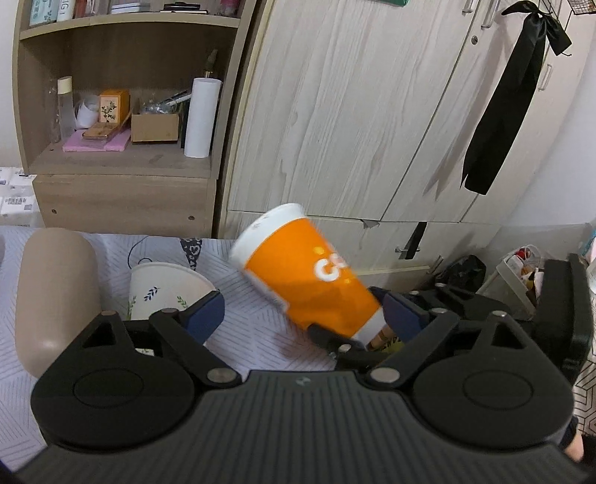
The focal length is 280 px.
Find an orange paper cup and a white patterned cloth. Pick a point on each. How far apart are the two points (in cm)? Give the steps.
Orange paper cup: at (280, 252), depth: about 21.9 cm
White patterned cloth: at (255, 337), depth: about 22.7 cm
Gap in the image plane: about 7.8 cm
Depth gap = 22.7 - 21.9 = 0.8 cm
Straight-line distance = sqrt(gap in the image plane^2 + depth gap^2) = sqrt(7.8^2 + 0.8^2) = 7.8 cm
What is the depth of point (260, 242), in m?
0.221
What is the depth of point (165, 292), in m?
0.164
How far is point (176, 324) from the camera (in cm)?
8.5
